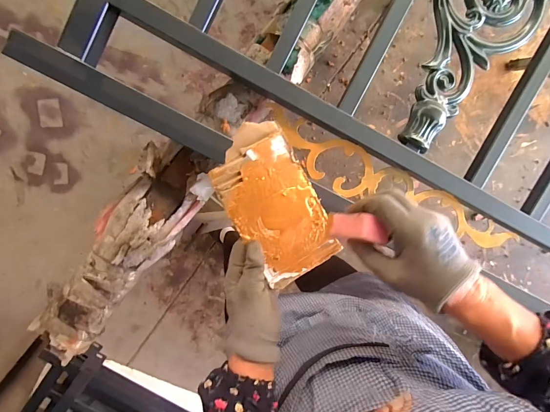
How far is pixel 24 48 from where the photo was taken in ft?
1.386

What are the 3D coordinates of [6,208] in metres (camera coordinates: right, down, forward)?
(-1.030, 0.008, 1.203)

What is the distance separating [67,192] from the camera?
48.59 inches

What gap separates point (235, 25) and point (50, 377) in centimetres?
147.2

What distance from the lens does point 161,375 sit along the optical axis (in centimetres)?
134.2

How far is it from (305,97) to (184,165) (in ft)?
0.733

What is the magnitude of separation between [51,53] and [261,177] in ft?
1.117

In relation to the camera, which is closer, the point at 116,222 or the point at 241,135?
the point at 241,135

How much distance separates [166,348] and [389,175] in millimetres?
1235

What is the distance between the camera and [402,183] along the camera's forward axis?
0.516 m

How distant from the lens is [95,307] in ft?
1.768

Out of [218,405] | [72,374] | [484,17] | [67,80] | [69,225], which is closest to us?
[218,405]

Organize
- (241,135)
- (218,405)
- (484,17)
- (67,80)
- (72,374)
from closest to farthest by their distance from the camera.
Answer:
(218,405) → (241,135) → (67,80) → (484,17) → (72,374)

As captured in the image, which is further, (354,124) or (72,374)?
(72,374)

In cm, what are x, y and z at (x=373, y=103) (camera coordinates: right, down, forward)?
(39.5, -41.0, 125.1)

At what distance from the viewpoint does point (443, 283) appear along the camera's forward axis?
11.08 inches

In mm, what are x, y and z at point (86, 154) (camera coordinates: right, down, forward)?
(-725, -200, 1204)

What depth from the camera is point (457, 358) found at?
0.438 m

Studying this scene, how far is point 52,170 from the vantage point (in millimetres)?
1205

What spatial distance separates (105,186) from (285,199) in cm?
110.4

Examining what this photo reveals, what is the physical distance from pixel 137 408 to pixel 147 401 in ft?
0.125

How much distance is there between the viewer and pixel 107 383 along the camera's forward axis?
1.103m

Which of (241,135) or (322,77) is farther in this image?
(322,77)
